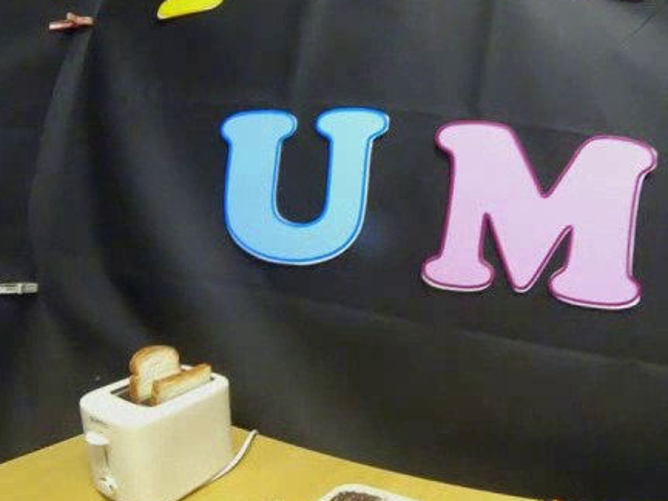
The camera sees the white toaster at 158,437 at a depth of 562 mm.
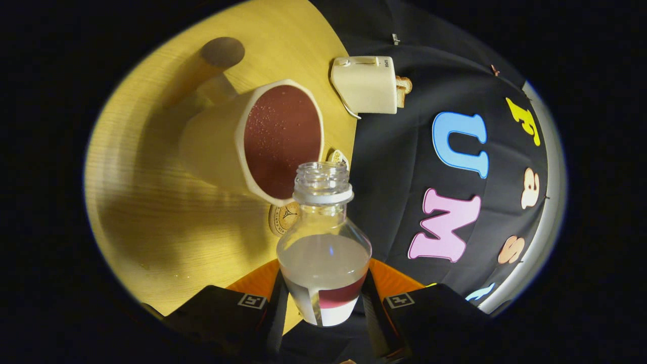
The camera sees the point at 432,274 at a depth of 577 mm.
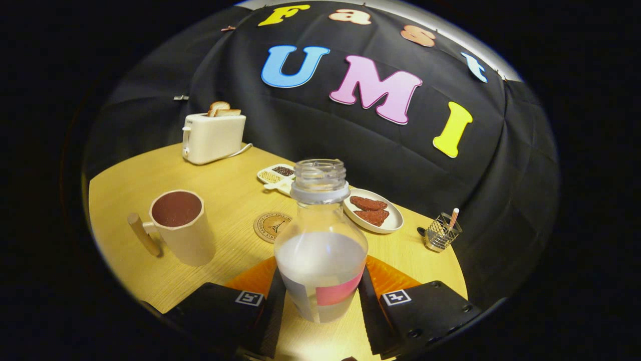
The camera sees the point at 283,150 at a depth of 707 mm.
